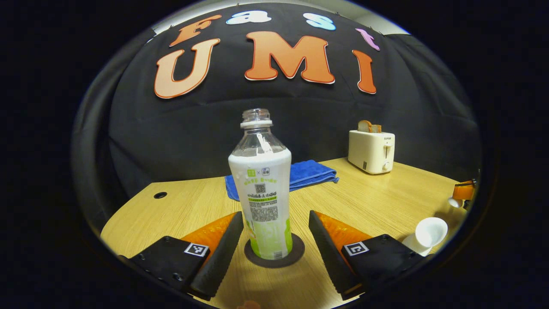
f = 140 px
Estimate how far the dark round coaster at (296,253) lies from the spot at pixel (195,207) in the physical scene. around 27.7 cm
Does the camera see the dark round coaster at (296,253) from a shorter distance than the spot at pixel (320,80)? yes
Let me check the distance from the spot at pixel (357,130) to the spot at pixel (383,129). around 24.2 cm
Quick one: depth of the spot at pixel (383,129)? around 57.2 cm
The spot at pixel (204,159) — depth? around 46.0 cm
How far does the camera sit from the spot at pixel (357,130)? around 52.7 cm
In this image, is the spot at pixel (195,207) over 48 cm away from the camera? no
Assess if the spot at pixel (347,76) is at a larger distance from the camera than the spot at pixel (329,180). yes
